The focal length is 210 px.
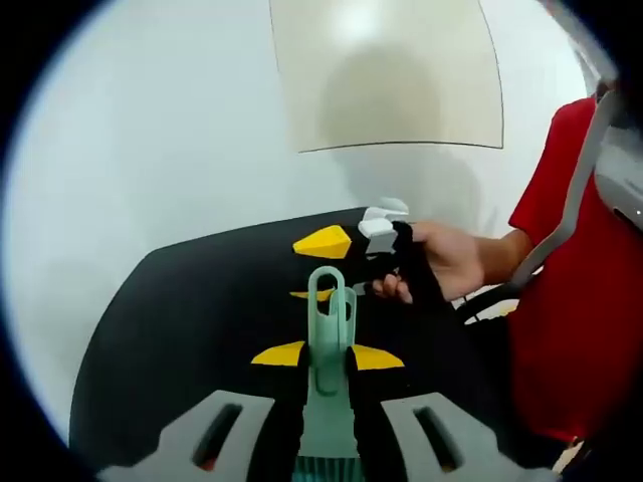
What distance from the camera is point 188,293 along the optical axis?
31.5 cm

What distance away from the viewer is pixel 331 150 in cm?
43.1

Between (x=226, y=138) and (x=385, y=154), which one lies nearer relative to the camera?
(x=226, y=138)

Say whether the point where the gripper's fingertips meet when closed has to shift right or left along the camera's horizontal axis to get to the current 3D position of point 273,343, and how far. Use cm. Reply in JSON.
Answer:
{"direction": "left", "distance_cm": 6.3}

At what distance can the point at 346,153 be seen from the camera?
1.434ft

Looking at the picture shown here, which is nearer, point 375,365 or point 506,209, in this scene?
point 375,365

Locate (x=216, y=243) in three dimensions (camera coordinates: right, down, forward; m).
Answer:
(-0.267, -0.009, 0.455)

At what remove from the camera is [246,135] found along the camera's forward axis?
38.8 cm

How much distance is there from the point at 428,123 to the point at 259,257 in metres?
0.48

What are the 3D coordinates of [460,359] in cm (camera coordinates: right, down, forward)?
(14.0, 12.0, 17.1)

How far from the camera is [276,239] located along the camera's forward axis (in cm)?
42.6

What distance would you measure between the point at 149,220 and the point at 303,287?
53.2 centimetres

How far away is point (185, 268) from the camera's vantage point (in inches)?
15.14

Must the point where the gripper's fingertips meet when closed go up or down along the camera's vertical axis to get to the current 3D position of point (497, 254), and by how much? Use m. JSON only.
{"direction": "up", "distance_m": 0.042}

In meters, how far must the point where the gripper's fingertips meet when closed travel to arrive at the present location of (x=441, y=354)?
0.15

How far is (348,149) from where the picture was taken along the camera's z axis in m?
0.43

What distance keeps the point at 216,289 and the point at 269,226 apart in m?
0.21

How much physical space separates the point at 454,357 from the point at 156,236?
0.74m

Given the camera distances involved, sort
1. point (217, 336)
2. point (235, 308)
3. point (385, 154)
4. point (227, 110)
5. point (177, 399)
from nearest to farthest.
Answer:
point (177, 399) < point (217, 336) < point (235, 308) < point (227, 110) < point (385, 154)

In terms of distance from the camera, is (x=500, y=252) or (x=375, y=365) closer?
(x=375, y=365)

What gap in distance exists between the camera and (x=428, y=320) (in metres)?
0.22

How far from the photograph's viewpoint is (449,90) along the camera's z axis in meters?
0.35

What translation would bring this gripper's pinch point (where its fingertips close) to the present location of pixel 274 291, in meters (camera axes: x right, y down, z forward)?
(-0.077, 0.015, 0.177)

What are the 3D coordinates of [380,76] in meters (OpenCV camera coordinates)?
(0.110, -0.369, 0.341)

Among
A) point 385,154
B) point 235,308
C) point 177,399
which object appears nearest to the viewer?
point 177,399

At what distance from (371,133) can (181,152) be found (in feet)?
1.47

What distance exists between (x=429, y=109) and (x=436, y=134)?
0.06m
